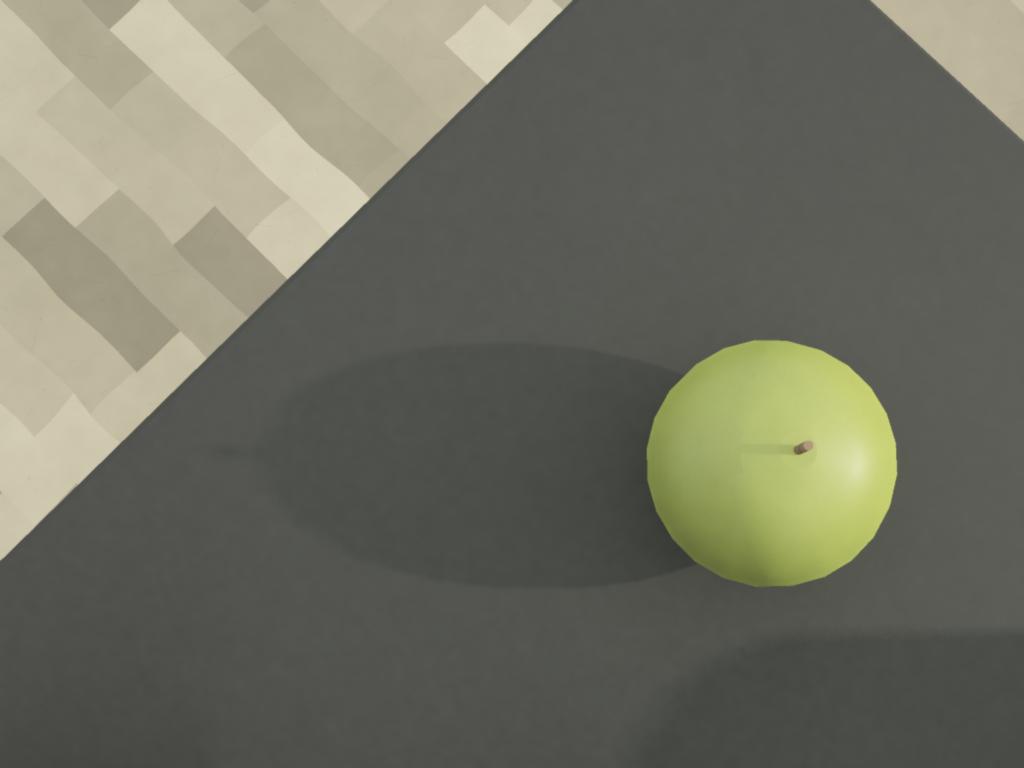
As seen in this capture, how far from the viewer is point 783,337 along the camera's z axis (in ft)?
1.524

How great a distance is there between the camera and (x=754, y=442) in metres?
0.398

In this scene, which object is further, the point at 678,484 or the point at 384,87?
the point at 384,87

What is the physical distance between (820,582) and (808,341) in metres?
0.070

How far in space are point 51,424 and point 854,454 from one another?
0.938 metres

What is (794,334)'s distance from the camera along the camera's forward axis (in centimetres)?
46.5

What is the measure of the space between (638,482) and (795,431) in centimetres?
6.9

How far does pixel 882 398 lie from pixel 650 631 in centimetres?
9.6

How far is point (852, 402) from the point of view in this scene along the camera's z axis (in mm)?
406

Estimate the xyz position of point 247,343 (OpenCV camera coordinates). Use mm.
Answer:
(-75, -12, 453)

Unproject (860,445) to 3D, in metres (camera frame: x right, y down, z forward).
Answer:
(0.088, 0.016, 0.402)

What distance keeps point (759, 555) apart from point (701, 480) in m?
0.024

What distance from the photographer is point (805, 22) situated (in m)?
0.480

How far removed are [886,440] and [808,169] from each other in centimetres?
10.1

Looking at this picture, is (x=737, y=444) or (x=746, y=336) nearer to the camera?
(x=737, y=444)

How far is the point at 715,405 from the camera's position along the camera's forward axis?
1.329 feet

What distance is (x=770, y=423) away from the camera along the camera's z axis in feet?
1.309

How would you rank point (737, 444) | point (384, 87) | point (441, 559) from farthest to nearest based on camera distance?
point (384, 87), point (441, 559), point (737, 444)

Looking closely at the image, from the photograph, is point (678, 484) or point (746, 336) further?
point (746, 336)

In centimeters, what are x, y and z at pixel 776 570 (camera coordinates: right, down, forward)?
(6.8, 4.8, 40.8)

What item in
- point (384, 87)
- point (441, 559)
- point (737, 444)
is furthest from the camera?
point (384, 87)

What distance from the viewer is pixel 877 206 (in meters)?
0.473

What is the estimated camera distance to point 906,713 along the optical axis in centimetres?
45.0
